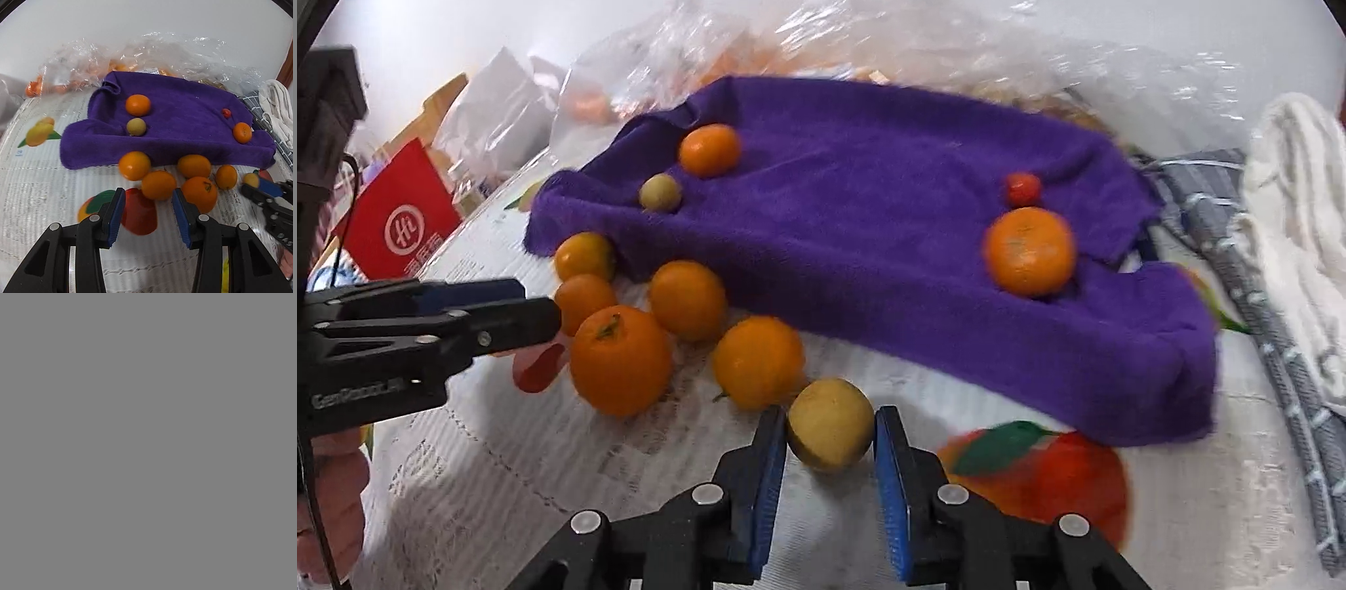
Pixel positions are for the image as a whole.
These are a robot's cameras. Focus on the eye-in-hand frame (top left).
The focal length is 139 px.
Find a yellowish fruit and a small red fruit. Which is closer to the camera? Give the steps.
Yellowish fruit: pixel (136, 127), depth ≈ 17.9 cm
Small red fruit: pixel (226, 112), depth ≈ 26.0 cm
Comparison: 17.9 < 26.0
Answer: yellowish fruit
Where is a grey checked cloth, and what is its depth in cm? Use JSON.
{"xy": [263, 117], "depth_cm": 28.7}
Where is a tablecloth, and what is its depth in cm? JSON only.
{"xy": [38, 203], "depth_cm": 11.5}
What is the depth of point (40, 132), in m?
0.172
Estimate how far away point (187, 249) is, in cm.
11.6
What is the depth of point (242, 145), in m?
0.174
